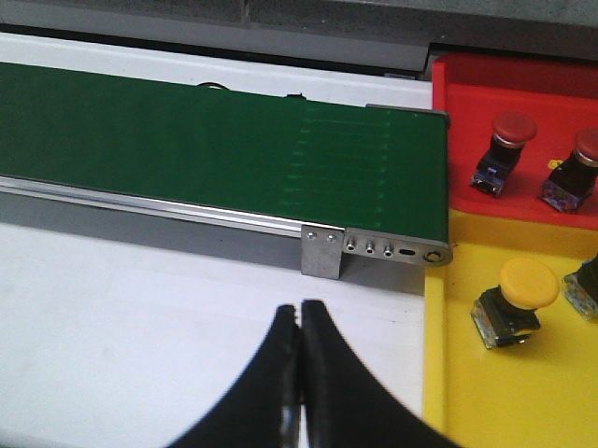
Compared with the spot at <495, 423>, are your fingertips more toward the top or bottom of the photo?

top

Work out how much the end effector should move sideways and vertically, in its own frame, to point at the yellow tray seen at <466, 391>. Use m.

right: 0.119 m; down: 0.167 m

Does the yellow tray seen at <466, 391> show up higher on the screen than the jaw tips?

no

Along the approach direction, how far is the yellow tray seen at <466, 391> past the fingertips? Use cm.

around 17.2 cm

